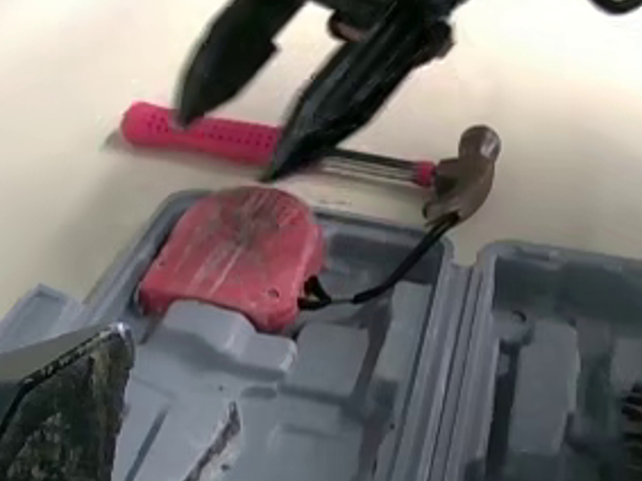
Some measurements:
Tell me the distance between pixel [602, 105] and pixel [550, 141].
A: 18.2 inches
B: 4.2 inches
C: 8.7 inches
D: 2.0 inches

D

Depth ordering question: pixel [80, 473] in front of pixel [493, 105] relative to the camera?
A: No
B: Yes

B

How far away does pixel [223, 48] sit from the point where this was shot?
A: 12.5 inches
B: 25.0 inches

A

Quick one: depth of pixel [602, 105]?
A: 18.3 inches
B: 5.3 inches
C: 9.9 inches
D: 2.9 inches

A

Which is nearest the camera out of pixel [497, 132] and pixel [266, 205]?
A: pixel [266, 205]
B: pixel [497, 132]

A

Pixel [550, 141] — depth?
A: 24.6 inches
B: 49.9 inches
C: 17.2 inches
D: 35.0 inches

C

